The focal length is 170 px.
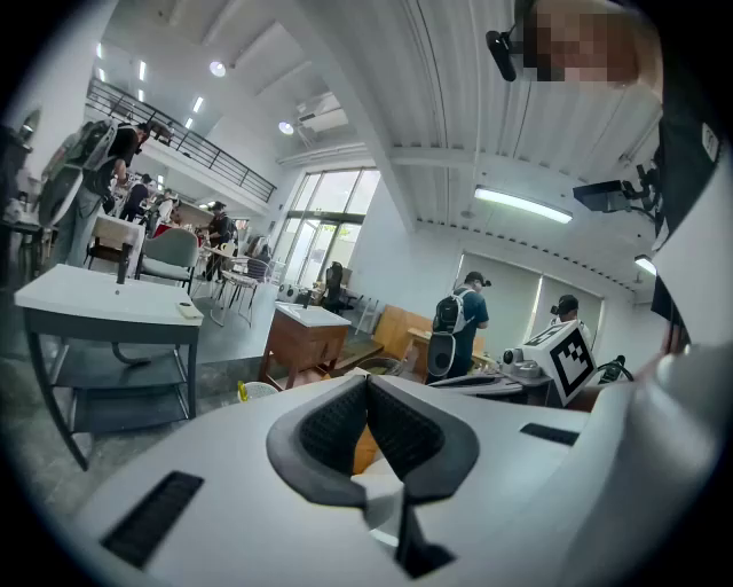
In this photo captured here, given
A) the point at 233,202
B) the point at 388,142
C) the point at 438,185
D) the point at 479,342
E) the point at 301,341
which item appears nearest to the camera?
the point at 301,341

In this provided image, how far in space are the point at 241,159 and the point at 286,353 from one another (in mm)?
6435

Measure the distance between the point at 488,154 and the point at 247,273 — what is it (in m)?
3.172

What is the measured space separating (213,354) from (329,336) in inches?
36.97

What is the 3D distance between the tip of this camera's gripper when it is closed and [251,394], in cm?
133.2

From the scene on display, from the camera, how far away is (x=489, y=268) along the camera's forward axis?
3.067 m

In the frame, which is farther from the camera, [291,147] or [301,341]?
[291,147]

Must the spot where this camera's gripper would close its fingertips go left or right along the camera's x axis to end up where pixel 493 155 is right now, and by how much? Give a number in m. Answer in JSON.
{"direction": "right", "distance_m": 1.358}

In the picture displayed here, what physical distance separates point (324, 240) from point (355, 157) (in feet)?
8.688

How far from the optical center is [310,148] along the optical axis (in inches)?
173.43

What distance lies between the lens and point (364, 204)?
4.415 m

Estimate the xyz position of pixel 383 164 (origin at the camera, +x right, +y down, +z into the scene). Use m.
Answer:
(0.188, -1.666, 1.871)

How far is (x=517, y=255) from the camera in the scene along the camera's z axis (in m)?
2.821

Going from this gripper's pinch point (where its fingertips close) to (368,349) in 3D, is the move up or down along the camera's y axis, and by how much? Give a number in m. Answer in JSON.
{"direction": "down", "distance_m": 0.854}

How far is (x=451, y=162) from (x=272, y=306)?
10.953ft

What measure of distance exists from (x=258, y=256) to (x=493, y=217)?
6.141 metres

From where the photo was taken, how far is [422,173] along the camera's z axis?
2129 mm

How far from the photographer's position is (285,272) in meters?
5.255

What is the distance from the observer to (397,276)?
3.627 meters

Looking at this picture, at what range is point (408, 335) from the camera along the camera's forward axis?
3345 millimetres

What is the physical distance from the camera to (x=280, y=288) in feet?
11.839

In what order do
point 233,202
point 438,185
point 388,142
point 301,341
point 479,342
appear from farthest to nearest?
point 233,202 > point 479,342 > point 438,185 > point 388,142 > point 301,341

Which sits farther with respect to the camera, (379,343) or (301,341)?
(379,343)

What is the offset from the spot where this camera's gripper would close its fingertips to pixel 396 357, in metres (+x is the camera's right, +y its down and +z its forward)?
(0.562, 1.173, 3.194)

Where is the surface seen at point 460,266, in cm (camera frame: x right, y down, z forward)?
(190.8, -60.3, 327.3)

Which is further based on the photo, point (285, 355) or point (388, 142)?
point (388, 142)

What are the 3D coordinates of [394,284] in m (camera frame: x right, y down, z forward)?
(0.560, -0.232, 3.627)
